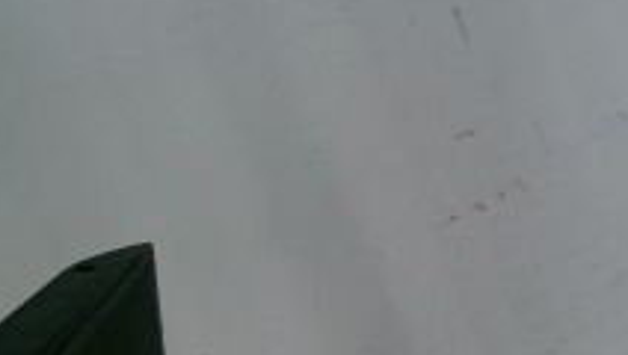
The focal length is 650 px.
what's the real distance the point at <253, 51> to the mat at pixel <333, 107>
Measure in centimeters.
3.4cm
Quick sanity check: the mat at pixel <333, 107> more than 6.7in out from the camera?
Yes
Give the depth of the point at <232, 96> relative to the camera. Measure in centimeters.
23.5cm
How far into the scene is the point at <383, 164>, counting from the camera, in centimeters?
23.7cm
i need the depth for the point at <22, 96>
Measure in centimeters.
23.1cm
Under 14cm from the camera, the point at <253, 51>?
No
